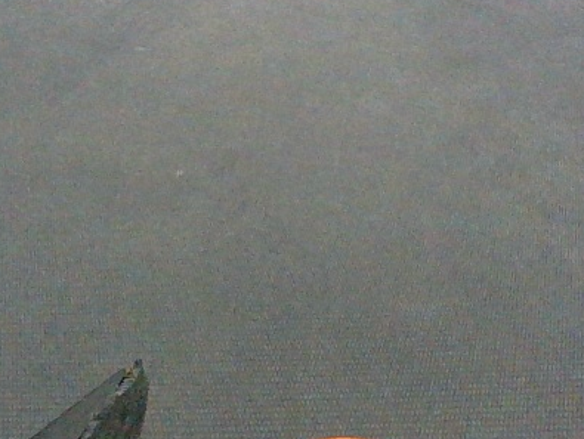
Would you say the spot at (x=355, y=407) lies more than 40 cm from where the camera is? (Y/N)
N
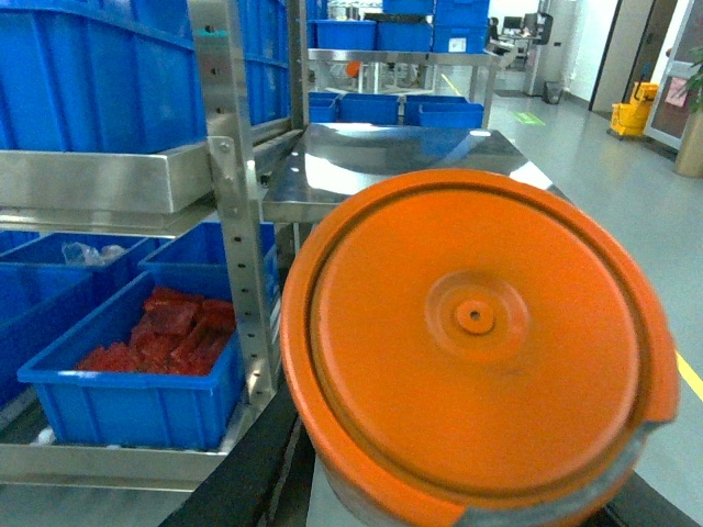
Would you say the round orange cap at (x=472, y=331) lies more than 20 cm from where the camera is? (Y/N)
N
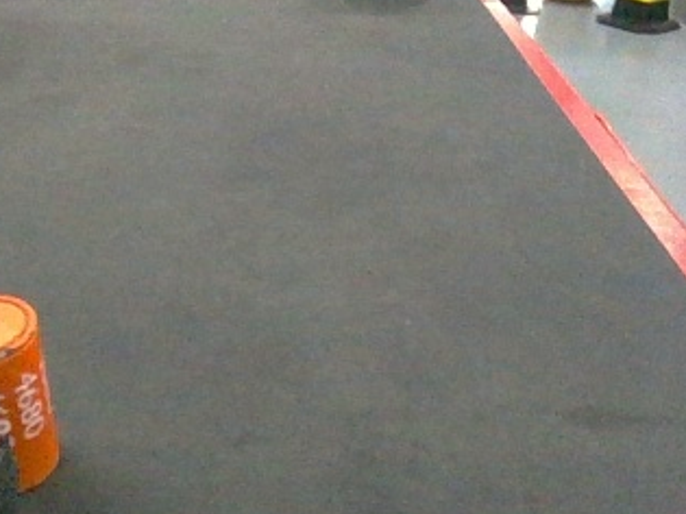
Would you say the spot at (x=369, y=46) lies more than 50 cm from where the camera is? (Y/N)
Y
